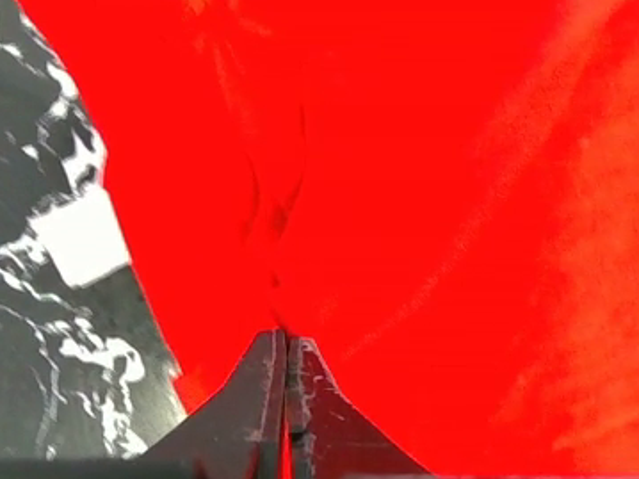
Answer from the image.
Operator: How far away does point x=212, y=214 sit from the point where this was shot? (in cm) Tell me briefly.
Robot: The distance between the lens and point x=212, y=214 is 24.2 centimeters.
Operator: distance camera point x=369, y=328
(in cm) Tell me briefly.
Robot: Point x=369, y=328 sits 24.5 centimeters from the camera.
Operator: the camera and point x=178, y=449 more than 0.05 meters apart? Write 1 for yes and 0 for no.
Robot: 1
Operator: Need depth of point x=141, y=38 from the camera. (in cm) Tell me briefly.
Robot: The range from the camera to point x=141, y=38 is 24.9 centimeters.
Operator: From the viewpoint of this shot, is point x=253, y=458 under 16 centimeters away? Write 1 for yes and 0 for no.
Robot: 1
